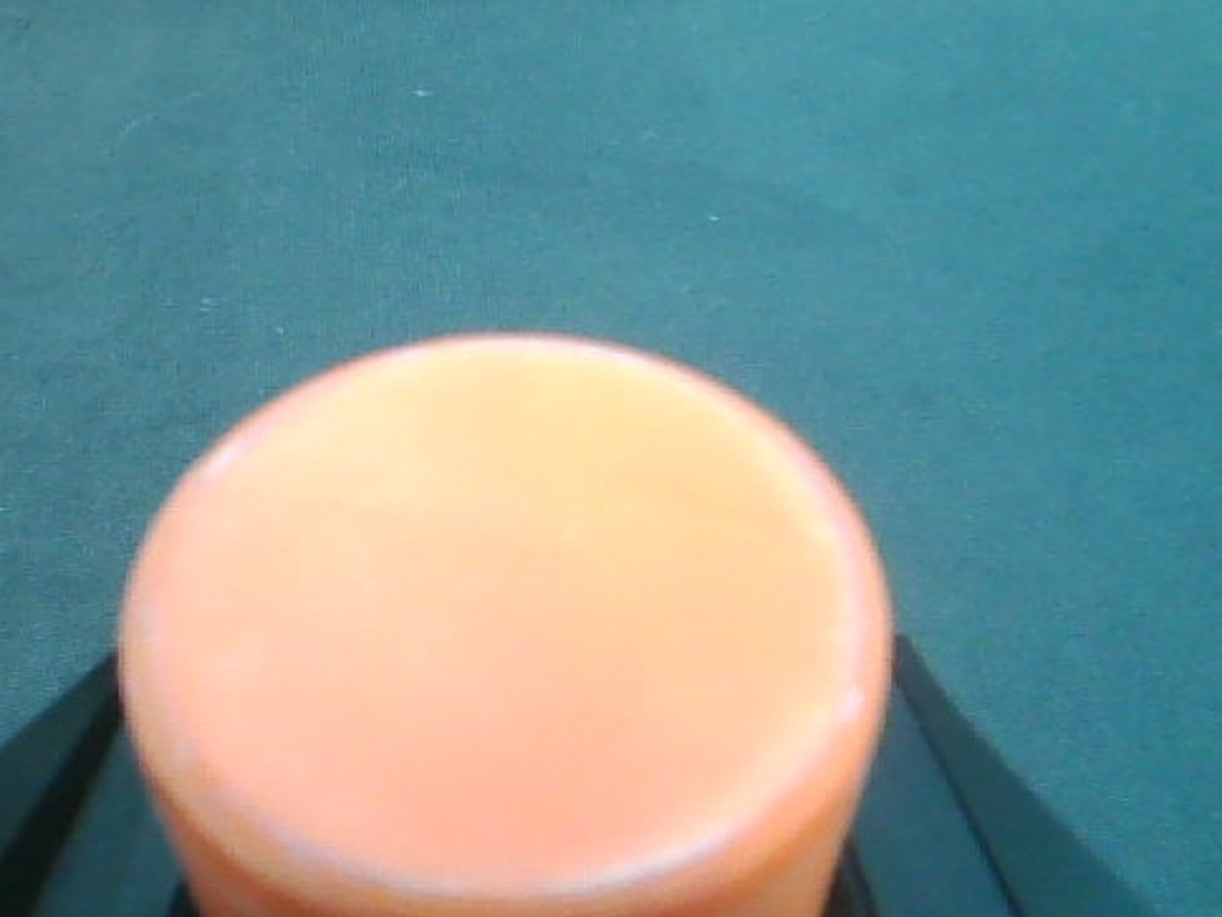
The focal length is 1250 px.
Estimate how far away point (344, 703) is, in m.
0.074
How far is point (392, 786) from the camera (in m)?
0.070
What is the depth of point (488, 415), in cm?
9.3
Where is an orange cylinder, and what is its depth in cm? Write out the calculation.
Location: (503, 632)
Opposite edges: (122, 680), (887, 680)
Size in the image = 887 − 122 = 765 px
Actual size ≈ 4.7 cm
Distance from the camera = focal length × actual size ÷ size in the image = 1250 × 4.7 ÷ 765 = 7.7 cm
